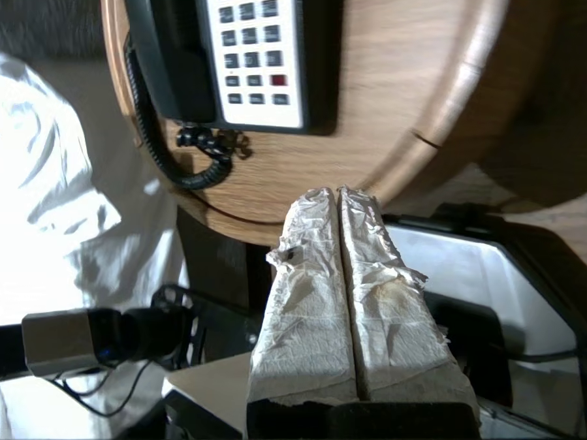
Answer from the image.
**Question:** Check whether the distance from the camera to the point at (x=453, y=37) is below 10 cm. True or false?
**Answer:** false

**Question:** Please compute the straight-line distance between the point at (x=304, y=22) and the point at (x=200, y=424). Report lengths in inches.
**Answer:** About 11.8 in apart.

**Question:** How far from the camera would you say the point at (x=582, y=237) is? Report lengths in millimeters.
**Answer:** The point at (x=582, y=237) sits about 716 mm away.

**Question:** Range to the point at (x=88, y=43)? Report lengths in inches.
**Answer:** Somewhere near 27.0 in.

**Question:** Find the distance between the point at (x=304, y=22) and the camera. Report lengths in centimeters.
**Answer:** Around 26.2 cm.

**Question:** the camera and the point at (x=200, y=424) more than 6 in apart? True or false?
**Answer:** true

